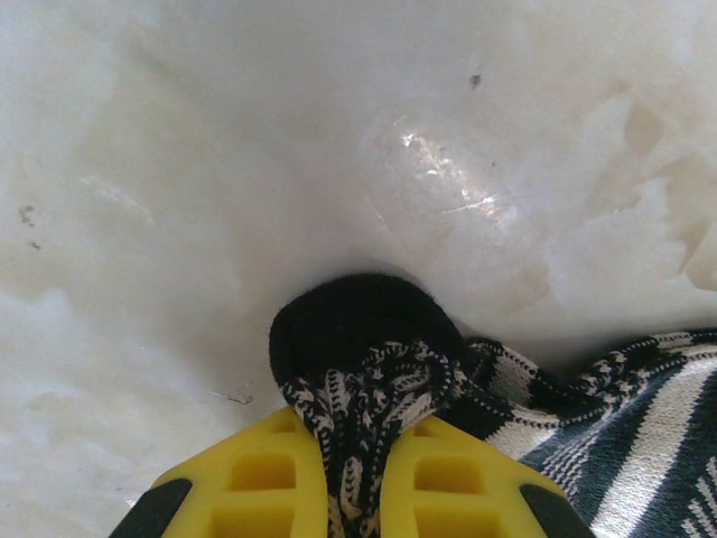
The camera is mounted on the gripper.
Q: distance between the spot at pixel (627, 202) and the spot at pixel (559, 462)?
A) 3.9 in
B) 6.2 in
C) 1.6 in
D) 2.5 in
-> D)
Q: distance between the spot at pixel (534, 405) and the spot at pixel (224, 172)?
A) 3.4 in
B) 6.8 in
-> A)
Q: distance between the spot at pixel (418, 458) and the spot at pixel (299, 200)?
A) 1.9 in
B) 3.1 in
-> A)
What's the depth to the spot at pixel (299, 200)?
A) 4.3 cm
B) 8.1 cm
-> B)
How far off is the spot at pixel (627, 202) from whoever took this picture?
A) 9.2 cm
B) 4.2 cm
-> A)
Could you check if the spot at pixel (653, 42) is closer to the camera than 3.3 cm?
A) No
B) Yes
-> A)
